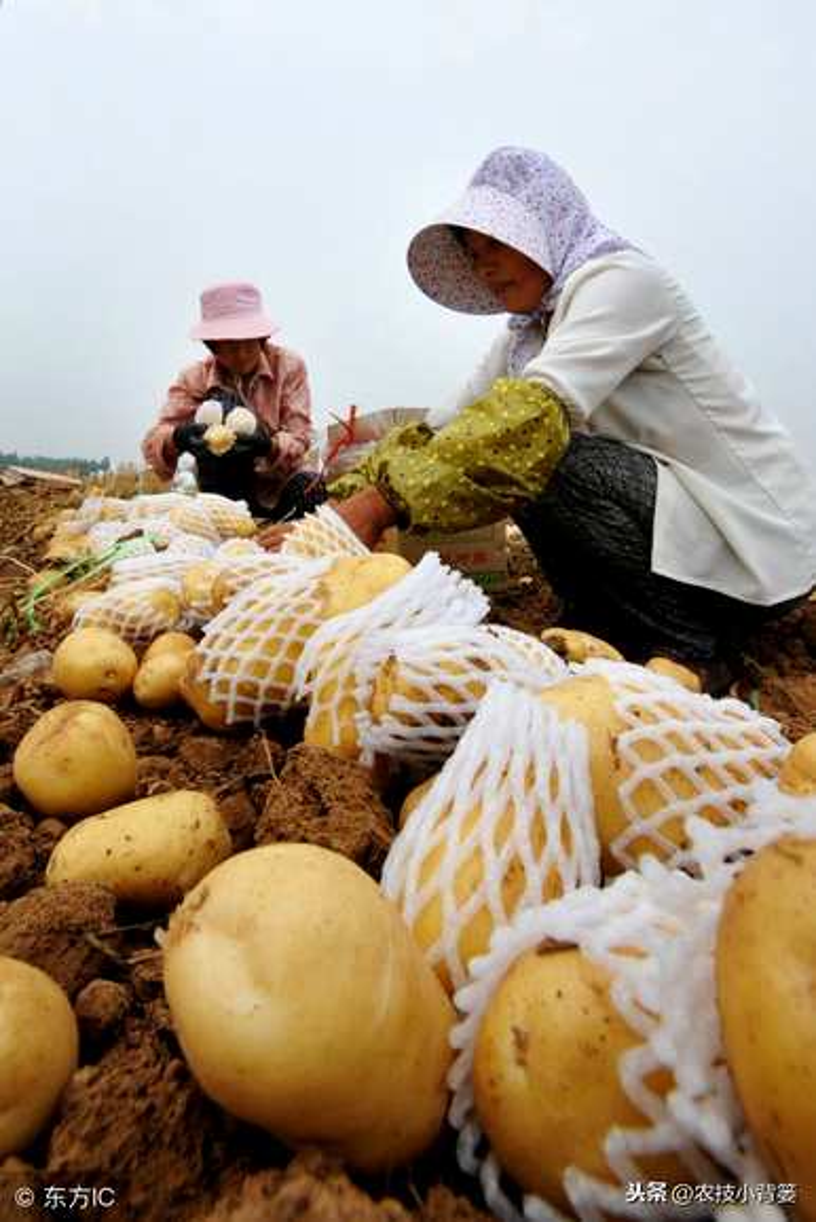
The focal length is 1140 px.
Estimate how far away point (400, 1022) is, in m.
1.098
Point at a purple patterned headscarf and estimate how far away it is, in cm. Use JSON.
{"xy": [521, 225], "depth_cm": 242.1}
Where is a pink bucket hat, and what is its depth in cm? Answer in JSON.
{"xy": [233, 313], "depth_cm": 400.9}
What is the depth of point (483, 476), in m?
2.233
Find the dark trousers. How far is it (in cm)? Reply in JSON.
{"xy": [620, 561], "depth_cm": 240.6}
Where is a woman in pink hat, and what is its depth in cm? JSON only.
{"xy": [248, 390], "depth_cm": 426.9}
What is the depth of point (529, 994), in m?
1.118
